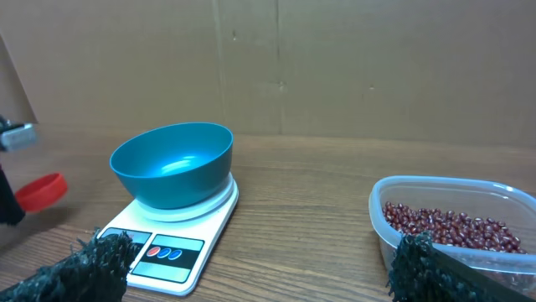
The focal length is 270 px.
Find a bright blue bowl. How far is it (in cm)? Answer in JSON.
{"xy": [170, 164], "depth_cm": 44.9}
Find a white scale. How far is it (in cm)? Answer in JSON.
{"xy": [177, 234], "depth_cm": 33.6}
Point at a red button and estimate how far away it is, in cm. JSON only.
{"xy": [155, 250], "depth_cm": 31.8}
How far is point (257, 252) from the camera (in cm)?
33.0
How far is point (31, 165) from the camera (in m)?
0.595
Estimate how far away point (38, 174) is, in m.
0.555
